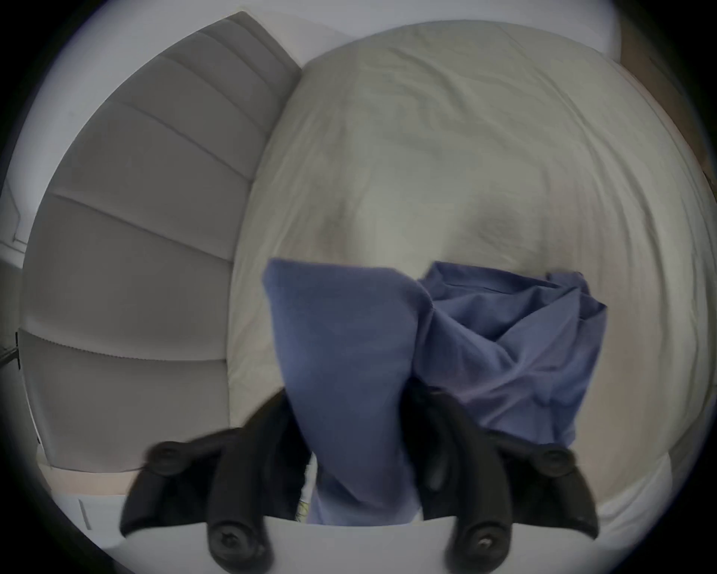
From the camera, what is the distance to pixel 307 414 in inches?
3.04

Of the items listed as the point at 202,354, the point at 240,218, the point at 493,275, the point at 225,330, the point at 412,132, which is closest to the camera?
the point at 493,275

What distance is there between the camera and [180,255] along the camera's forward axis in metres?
0.226

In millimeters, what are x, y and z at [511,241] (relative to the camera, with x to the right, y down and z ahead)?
(135, -41, 153)

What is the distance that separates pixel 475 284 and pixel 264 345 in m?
0.243

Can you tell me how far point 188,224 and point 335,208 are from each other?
220 mm

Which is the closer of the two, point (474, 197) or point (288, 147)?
point (474, 197)

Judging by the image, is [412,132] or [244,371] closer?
[412,132]

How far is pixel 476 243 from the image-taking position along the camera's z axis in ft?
0.545

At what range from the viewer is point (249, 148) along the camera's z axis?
32.6cm

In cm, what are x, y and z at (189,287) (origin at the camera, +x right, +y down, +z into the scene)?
(-24.0, -0.1, 23.9)

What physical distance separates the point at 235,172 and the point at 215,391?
1.230ft

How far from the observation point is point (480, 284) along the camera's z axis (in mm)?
153

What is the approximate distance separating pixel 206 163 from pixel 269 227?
0.567 feet

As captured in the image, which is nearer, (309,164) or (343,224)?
(343,224)

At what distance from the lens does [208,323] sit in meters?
0.262

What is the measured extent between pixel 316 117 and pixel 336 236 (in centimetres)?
27.3

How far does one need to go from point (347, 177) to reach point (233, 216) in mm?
215

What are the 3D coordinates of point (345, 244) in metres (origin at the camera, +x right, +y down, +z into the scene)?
(-0.014, -0.045, 0.218)

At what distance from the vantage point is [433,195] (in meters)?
0.190

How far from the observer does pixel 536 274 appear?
14.0 cm

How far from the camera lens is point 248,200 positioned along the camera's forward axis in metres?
0.323

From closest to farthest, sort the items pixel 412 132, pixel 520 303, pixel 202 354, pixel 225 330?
pixel 520 303 → pixel 412 132 → pixel 202 354 → pixel 225 330
